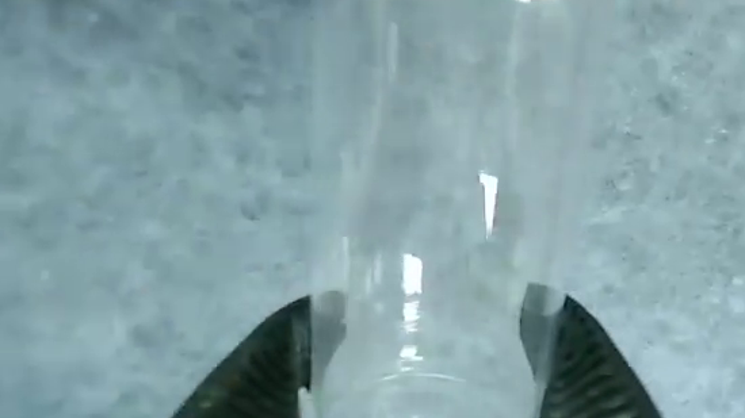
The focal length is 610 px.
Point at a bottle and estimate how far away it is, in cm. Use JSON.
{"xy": [458, 16], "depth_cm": 14.5}
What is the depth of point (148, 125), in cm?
16.2
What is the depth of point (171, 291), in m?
0.175
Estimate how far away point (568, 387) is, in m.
0.098
